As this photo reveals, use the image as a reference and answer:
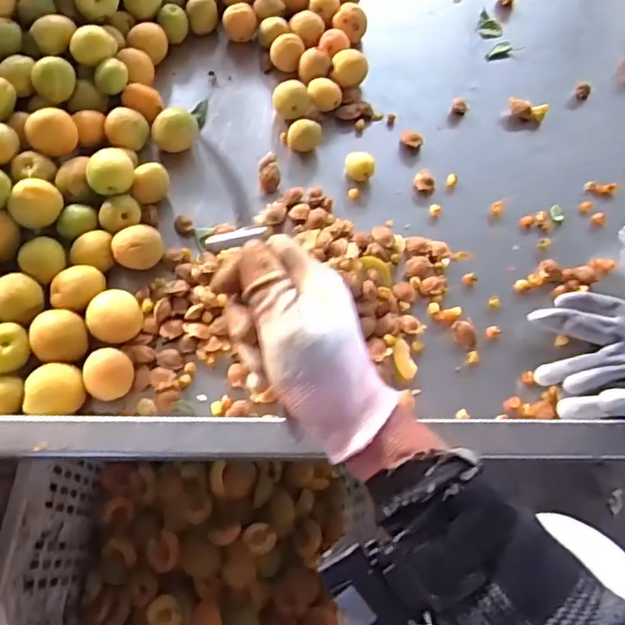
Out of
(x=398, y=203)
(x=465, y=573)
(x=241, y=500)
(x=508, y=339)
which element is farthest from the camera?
(x=241, y=500)

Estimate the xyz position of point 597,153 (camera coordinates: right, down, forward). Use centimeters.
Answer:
(30.1, -17.2, 60.1)

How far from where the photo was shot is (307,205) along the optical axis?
54.8 cm

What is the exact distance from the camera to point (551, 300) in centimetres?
53.8

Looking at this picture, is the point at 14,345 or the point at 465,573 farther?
the point at 14,345

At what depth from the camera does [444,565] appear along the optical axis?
0.312 metres

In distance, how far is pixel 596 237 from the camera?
0.572 m

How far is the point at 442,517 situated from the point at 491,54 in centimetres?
54.9

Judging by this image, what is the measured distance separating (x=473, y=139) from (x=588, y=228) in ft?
0.486

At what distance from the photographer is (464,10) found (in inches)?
26.51

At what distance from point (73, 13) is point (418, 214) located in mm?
442

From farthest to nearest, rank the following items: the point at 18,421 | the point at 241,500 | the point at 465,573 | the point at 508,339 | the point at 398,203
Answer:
the point at 241,500, the point at 398,203, the point at 508,339, the point at 18,421, the point at 465,573

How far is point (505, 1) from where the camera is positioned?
67.2 centimetres

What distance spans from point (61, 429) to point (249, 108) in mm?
381

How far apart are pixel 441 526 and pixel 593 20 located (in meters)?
0.663

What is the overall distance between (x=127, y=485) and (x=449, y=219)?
21.15 inches

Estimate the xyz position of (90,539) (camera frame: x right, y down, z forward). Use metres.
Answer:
(-0.288, 0.284, 0.762)

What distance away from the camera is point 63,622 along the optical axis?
2.329ft

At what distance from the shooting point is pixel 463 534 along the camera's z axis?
1.027 feet

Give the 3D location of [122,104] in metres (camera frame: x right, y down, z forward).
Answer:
(-0.204, -0.223, 0.562)

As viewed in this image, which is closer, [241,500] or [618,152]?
[618,152]

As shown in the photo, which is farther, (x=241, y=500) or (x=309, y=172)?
(x=241, y=500)

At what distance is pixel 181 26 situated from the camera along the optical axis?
606 mm
